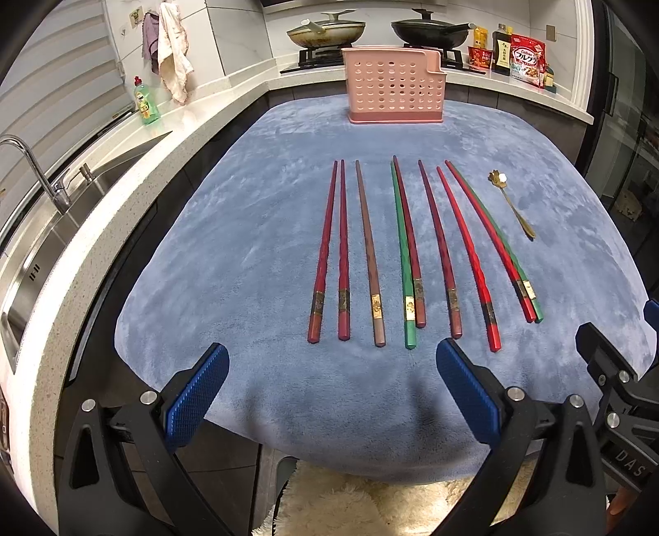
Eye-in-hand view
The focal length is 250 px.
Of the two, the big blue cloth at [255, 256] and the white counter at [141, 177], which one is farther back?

the white counter

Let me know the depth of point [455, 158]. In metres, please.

0.311 metres

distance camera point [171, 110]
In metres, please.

0.711 metres

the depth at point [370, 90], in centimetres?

35.7 centimetres

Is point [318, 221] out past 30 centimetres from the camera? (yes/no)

no

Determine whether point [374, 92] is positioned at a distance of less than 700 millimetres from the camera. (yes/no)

yes

